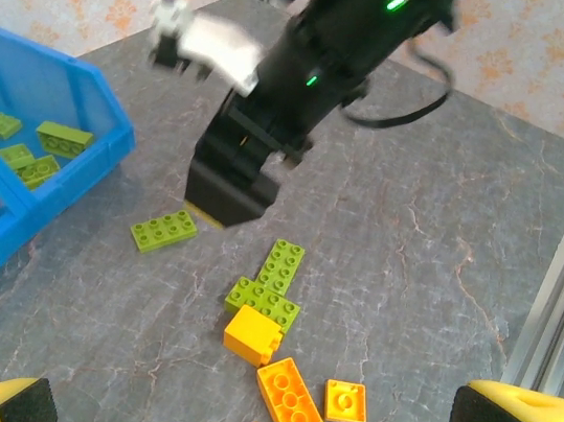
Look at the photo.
- Suppose a caption reads 'the green brick at pixel (165, 230) appears on the right side of the green lego at pixel (282, 263)'. Is the caption correct?
a: no b: yes
- a
- A tray lid slides in from the camera's right side. Which is hidden last: the green brick at pixel (165, 230) or the green lego at pixel (282, 263)?
a: the green lego b: the green brick
- b
